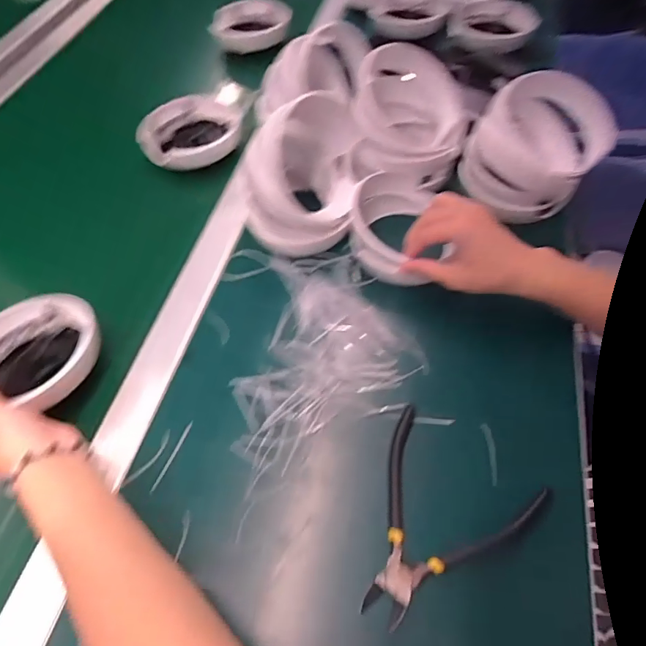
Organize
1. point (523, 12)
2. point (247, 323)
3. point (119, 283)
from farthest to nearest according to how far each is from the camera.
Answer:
point (119, 283) → point (523, 12) → point (247, 323)

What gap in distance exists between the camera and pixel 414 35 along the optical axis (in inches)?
29.55

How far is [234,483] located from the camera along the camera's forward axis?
368 millimetres

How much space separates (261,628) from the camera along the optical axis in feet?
1.014

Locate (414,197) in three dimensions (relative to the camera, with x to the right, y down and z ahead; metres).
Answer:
(0.100, -0.137, 0.520)

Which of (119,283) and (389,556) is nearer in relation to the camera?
(389,556)

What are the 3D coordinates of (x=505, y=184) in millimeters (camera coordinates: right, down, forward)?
(191, -145, 497)

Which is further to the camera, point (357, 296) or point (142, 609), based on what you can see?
point (357, 296)

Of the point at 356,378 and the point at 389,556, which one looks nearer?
the point at 389,556

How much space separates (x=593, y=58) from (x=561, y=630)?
1.291 meters

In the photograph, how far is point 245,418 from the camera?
400 millimetres

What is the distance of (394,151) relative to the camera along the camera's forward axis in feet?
1.615

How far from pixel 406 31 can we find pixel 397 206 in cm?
39.3

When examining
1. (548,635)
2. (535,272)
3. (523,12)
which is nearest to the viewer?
(548,635)

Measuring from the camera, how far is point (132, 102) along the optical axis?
1057 millimetres

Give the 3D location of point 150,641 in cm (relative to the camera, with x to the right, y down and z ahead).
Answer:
(-9.1, 16.9, 25.2)

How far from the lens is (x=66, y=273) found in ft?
2.813

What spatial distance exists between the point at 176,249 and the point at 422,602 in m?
0.739

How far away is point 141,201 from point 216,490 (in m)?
0.610

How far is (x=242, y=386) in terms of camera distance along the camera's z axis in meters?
0.416

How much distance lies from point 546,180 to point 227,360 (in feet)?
1.205

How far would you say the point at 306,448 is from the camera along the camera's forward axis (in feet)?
1.260

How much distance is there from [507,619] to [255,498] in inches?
7.75
